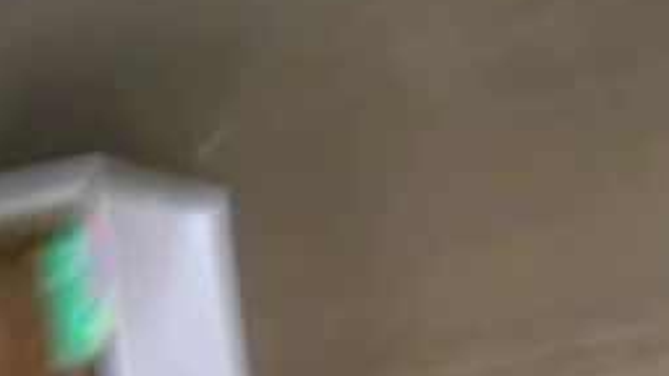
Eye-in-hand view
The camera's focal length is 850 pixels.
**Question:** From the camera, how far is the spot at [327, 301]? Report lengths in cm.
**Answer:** 42.8 cm.

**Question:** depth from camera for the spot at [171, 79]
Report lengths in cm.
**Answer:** 47.6 cm.

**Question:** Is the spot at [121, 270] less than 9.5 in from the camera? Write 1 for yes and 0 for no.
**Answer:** 0

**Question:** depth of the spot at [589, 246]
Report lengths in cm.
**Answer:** 38.3 cm.

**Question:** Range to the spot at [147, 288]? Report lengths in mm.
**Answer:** 396 mm.

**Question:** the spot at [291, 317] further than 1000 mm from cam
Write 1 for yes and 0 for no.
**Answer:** 0

